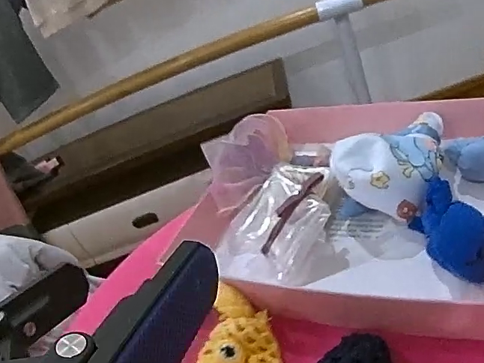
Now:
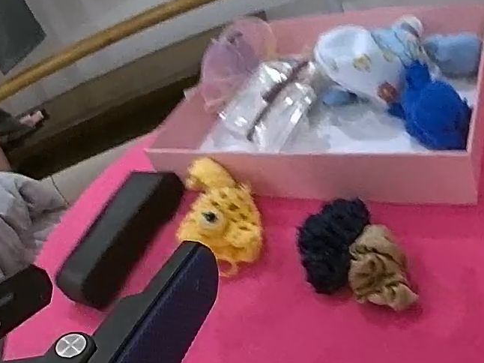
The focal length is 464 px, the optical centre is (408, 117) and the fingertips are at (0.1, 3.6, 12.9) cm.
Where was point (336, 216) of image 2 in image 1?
[355, 360]
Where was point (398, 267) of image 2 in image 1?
out of view
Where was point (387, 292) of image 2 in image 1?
out of view
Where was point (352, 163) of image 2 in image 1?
[372, 303]
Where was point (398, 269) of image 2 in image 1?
out of view
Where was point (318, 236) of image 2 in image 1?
out of view
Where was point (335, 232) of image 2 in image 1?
out of view
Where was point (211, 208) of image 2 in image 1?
[228, 340]
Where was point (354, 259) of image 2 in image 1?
out of view
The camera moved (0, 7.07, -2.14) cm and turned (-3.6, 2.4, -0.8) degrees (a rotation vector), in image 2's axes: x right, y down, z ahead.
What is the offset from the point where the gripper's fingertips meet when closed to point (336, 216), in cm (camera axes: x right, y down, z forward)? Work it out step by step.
Match in image 1: (355, 360)
Lens distortion: too large to triangulate
Depth by eye ~ 28.7 cm
Right of the camera ~ -4.6 cm
Down from the camera ~ 6.3 cm
From the fingertips = (right, down, depth) - fingertips = (-4.6, 6.3, 28.7) - (0.1, 3.6, 12.9) = (-4.7, 2.7, 15.8) cm
If I closed now, would that point be between the fingertips? no
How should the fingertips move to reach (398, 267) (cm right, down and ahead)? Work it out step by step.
Match in image 1: out of view, so can't triangulate
Depth by eye ~ 25.8 cm
Right of the camera ~ -0.6 cm
Down from the camera ~ 8.7 cm
From the fingertips = (right, down, depth) - fingertips = (-0.6, 8.7, 25.8) - (0.1, 3.6, 12.9) = (-0.7, 5.1, 12.9) cm
If I closed now, would that point be between the fingertips? no
